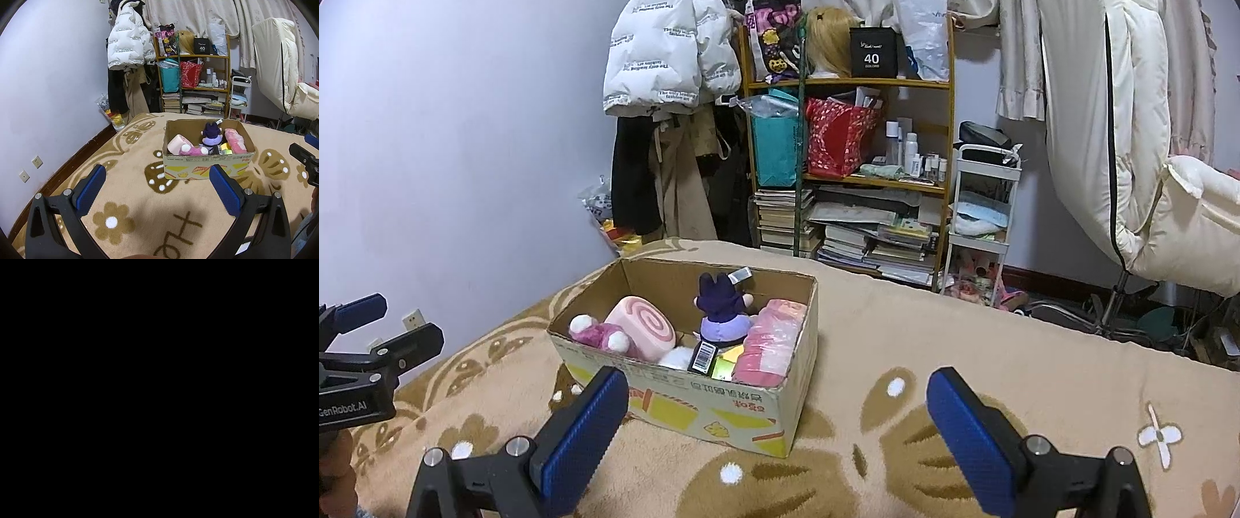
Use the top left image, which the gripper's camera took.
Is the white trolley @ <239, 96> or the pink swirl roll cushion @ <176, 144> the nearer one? The pink swirl roll cushion.
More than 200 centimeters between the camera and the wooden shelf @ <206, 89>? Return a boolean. False
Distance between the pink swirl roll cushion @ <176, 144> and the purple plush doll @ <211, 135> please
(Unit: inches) 4.5 inches.
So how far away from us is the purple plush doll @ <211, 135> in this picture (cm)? 34.9 centimeters.
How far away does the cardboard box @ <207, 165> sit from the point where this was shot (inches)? 10.8 inches.
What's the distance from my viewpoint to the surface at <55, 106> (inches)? 30.5 inches.
